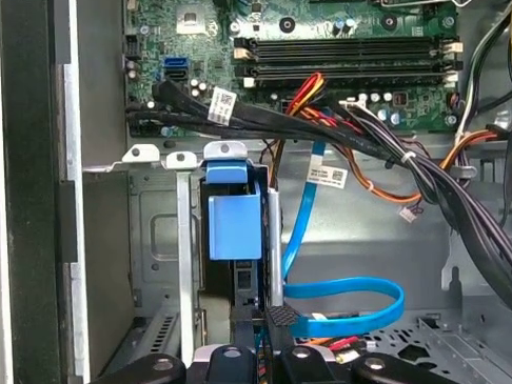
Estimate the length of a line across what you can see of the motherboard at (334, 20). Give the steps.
True span ≈ 24.1 cm
Opposite edges: (124, 20), (455, 20)
Apparent span = 455 − 124 = 331 px
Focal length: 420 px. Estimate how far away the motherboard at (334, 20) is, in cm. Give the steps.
Distance from the camera = focal length × true span / apparent span = 420 × 24.1 / 331 = 30.6 cm
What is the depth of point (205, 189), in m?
0.170
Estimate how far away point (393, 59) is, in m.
0.299
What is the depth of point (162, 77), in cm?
30.6
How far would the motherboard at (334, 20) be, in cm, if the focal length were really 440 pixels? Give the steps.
Distance from the camera = focal length × true span / apparent span = 440 × 24.1 / 331 = 32.0 cm
